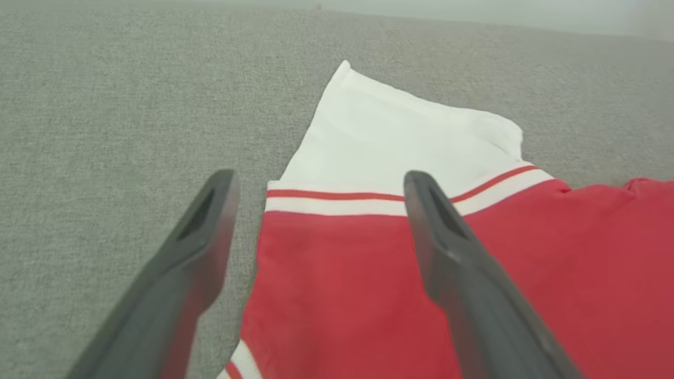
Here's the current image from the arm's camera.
* **the point at x=601, y=309 range from camera (cm):** 22
* **the point at x=321, y=347 camera distance (cm):** 17
* **depth of the point at x=31, y=301 (cm):** 15
* **distance from camera to the point at x=587, y=317 (cm):** 21
* **the point at x=601, y=309 distance from the point at x=658, y=54 (cm):** 39
* **less depth (the point at x=631, y=105 vs the point at x=508, y=247):** point at x=508, y=247
* **point-to-point distance the point at x=508, y=247–the point at x=587, y=317 (cm):** 5
* **sensor-to-point at x=658, y=54 distance (cm):** 46
